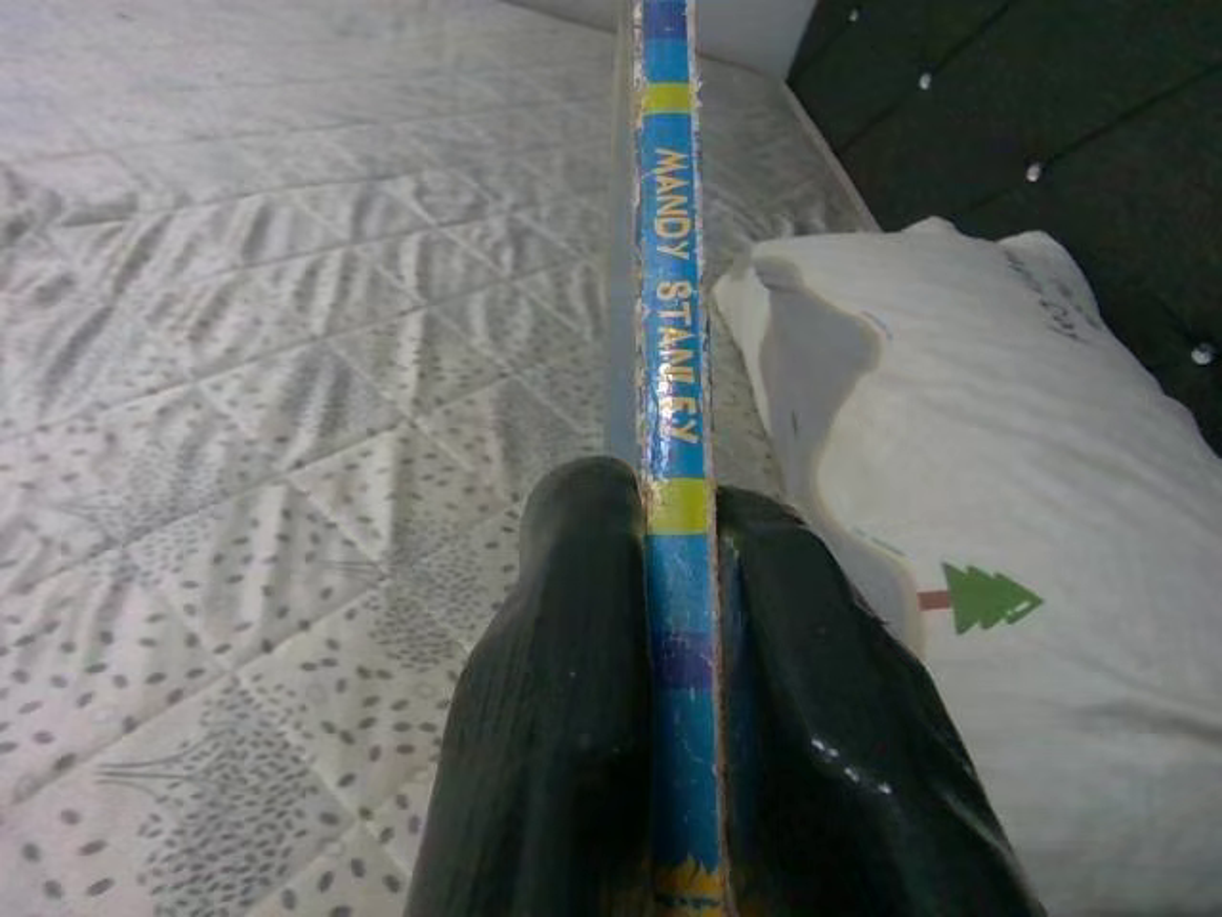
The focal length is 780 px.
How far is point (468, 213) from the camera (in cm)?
75.1
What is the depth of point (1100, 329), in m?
0.589
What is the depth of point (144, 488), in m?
0.440
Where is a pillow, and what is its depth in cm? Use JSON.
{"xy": [1012, 491], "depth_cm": 44.1}
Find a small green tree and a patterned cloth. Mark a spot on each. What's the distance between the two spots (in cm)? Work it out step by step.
Small green tree: at (986, 600), depth ≈ 40.7 cm
Patterned cloth: at (302, 224), depth ≈ 65.9 cm
Gap across the image ≈ 53.7 cm
Depth gap = 65.9 - 40.7 = 25.2 cm
Straight-line distance = sqrt(gap across the image^2 + depth gap^2) = sqrt(53.7^2 + 25.2^2) = 59.3 cm
